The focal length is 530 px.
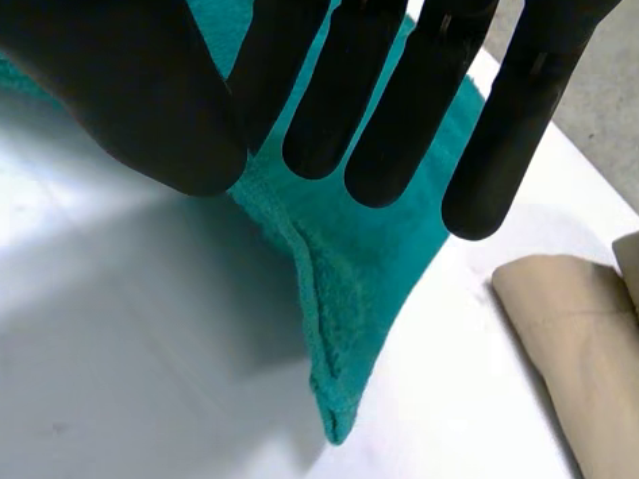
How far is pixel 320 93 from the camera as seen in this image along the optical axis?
13.0 cm

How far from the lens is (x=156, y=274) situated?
15.6 centimetres

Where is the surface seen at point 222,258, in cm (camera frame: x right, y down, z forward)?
(-3.1, 0.6, 17.2)

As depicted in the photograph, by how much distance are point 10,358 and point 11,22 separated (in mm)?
96

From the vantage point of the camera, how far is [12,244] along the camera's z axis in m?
0.136

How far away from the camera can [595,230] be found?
428 mm

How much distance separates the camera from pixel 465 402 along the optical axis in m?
0.209

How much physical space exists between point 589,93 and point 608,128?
0.135 feet

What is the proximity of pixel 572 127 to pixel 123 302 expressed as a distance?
21.61 inches

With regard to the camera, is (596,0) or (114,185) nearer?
(596,0)

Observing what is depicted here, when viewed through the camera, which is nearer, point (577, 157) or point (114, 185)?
point (114, 185)

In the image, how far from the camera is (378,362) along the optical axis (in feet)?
0.640

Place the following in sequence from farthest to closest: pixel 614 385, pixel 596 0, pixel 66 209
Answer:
pixel 614 385
pixel 66 209
pixel 596 0

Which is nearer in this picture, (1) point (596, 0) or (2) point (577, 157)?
(1) point (596, 0)

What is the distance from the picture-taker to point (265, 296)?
0.571 feet

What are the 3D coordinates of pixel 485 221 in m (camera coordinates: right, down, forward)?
(0.037, -0.004, 0.119)

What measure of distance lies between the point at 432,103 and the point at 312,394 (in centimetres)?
9.6

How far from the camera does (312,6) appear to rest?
4.98 inches

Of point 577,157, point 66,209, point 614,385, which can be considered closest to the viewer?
point 66,209

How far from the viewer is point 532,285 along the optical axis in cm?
25.1

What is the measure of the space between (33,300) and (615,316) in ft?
0.823

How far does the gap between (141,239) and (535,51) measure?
0.383 feet

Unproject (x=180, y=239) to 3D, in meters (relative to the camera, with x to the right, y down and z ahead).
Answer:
(-0.044, 0.000, 0.166)
